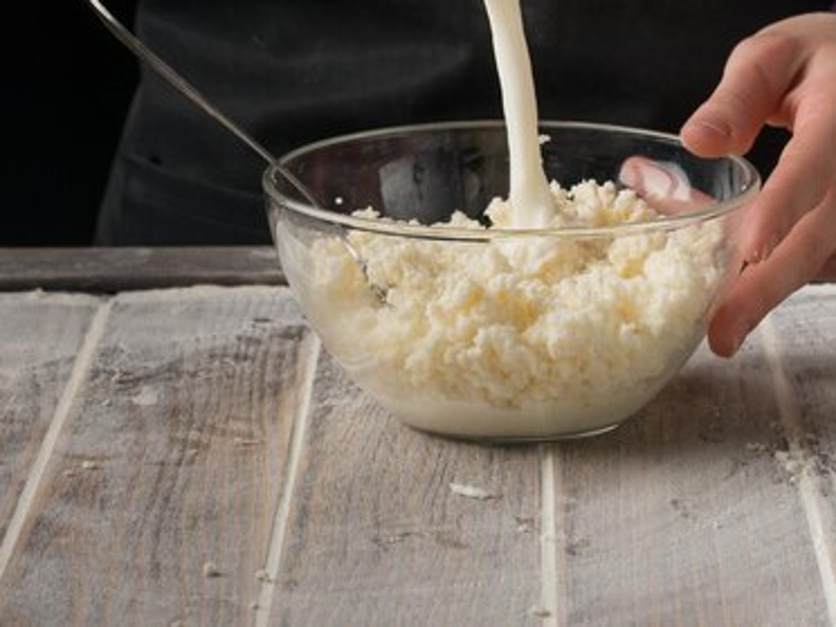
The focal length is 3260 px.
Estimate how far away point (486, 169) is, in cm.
117.7
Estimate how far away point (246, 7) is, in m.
1.430
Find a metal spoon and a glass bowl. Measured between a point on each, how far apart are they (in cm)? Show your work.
Metal spoon: pixel (212, 111), depth ≈ 112.2 cm
Glass bowl: pixel (506, 284), depth ≈ 104.3 cm
Offset in the image plane ≈ 11.2 cm
Depth offset = 112.2 − 104.3 = 7.9 cm
Straight-line distance = √(offset in the image plane² + depth offset²) = √(11.2² + 7.9²) = 13.7 cm
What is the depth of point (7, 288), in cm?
118.6
